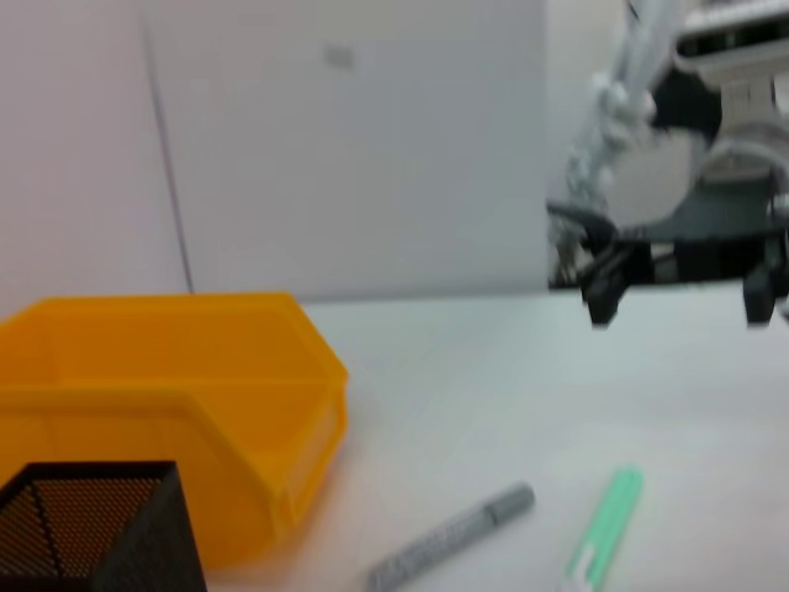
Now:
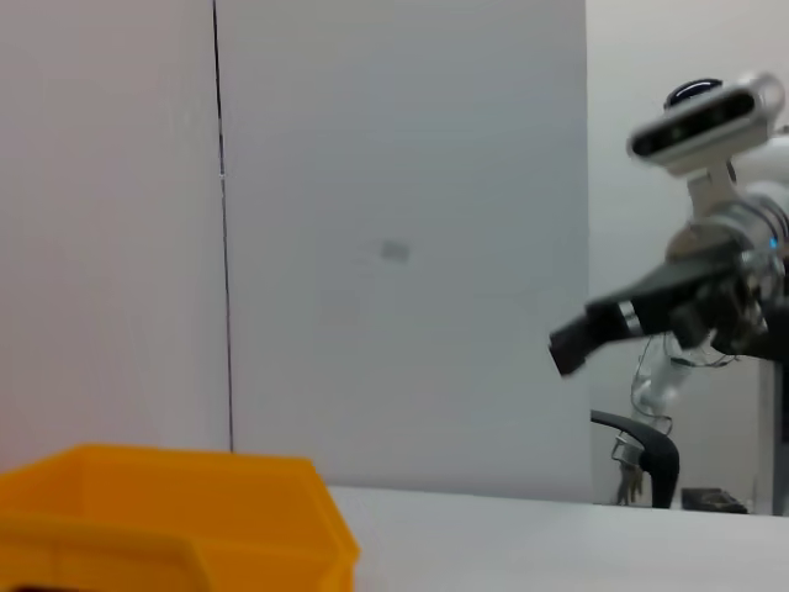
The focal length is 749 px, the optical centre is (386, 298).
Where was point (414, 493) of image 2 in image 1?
[380, 305]
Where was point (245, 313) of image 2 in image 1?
[181, 138]
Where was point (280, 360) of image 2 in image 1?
[226, 186]
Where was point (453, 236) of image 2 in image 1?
[397, 33]
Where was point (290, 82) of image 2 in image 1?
out of view
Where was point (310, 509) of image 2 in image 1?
[295, 341]
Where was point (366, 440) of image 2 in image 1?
[327, 259]
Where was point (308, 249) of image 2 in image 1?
[240, 60]
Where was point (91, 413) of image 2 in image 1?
[41, 264]
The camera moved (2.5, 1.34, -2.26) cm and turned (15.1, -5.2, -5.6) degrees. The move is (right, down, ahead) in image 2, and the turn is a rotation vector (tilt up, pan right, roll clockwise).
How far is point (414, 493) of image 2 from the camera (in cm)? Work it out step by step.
In image 1: (380, 305)
Lens distortion: small
Corrected for the turn = (380, 305) rotated by (-15.1, 5.2, 5.6) degrees = (439, 511)
Parallax in x = 439 - 414 = 25 px
Pixels from centre = 439 - 386 = 53 px
Depth = (focal length * move right - pixels from centre * move ahead) / parallax = (749 * 2.5 - 53 * (-2.26)) / 25 = (1872.5 - (-119.78)) / 25 = 1992.28 / 25 = 79.7 cm
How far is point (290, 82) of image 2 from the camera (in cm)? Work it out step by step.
In image 1: out of view, so can't triangulate
Depth by eye ~ 84.0 cm
